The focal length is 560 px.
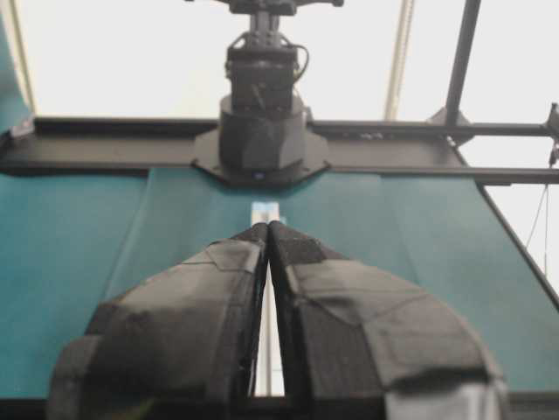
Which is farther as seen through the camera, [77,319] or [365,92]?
[365,92]

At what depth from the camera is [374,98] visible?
150.9 centimetres

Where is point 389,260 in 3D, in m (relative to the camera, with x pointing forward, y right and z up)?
(0.616, 0.133, -0.060)

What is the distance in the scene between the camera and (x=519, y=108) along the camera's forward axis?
4.582 ft

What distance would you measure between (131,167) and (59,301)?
0.28 metres

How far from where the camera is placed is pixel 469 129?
0.95 metres

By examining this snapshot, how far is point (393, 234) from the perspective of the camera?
2.171 ft

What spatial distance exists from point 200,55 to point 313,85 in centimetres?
30.9

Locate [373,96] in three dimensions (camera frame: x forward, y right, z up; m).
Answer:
(1.508, 0.282, 0.298)

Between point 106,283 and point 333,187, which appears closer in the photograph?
point 106,283

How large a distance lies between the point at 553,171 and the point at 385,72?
712mm

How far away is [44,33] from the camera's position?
142.9cm

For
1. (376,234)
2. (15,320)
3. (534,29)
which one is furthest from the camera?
(534,29)

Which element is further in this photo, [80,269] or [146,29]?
[146,29]

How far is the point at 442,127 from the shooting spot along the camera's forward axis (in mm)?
938

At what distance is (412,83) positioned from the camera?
148.1 centimetres

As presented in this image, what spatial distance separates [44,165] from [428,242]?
1.747ft

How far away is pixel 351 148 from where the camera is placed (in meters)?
0.89

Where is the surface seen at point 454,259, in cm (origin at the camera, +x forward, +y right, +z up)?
(62.7, 20.9, -6.0)

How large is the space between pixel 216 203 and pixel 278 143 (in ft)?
0.39

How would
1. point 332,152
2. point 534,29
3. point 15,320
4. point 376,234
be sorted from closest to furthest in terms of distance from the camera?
1. point 15,320
2. point 376,234
3. point 332,152
4. point 534,29

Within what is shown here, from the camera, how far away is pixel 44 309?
541 mm

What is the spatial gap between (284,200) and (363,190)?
0.373ft
